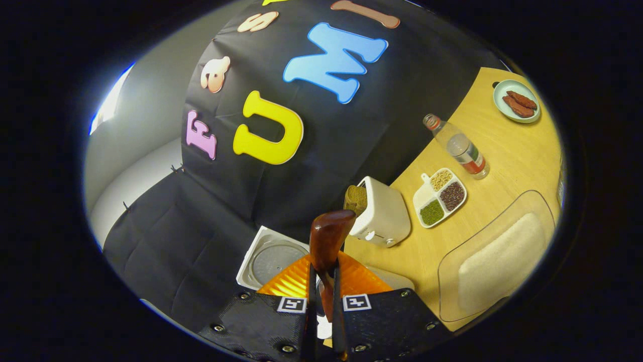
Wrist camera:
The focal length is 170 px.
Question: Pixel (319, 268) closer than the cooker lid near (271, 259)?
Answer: yes

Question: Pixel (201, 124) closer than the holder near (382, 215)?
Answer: no

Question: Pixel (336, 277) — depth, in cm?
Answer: 8.9

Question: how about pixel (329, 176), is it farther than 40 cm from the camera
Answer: yes

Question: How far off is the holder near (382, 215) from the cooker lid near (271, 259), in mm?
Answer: 339

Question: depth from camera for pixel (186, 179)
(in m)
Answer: 0.903

